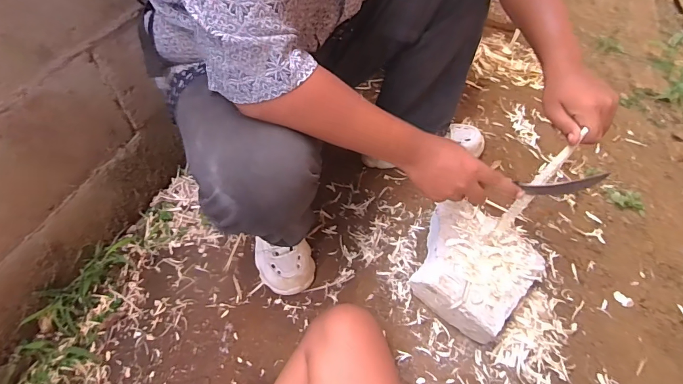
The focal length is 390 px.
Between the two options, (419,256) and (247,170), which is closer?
(247,170)

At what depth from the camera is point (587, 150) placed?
1068 millimetres

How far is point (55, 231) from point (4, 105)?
252mm

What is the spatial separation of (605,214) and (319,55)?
2.540 ft

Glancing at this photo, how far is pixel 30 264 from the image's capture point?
2.271 ft

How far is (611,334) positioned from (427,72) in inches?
24.30

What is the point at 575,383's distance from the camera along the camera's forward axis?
26.37 inches

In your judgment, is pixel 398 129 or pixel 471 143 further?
pixel 471 143

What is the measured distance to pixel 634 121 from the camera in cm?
118.2

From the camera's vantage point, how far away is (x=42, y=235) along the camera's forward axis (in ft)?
2.281

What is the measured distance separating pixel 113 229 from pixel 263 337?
42.0 cm

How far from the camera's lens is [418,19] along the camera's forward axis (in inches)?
25.50

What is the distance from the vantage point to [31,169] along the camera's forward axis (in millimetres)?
638

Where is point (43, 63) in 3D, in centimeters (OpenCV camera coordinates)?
(-46.1, -19.8, 59.6)

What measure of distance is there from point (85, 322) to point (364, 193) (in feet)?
2.115

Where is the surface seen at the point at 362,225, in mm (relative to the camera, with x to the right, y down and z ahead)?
(46, 75, 857)

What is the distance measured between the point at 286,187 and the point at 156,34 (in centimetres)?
39.6

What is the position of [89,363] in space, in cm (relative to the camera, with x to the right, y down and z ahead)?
(-49.1, 33.3, 75.3)

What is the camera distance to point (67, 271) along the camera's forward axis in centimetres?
77.2

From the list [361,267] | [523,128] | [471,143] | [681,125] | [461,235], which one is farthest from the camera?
[681,125]

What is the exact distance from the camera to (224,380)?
0.701 meters

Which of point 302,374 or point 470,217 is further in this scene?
point 470,217

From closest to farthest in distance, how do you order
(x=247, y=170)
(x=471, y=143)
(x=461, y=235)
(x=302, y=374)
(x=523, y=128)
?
(x=247, y=170)
(x=302, y=374)
(x=461, y=235)
(x=471, y=143)
(x=523, y=128)
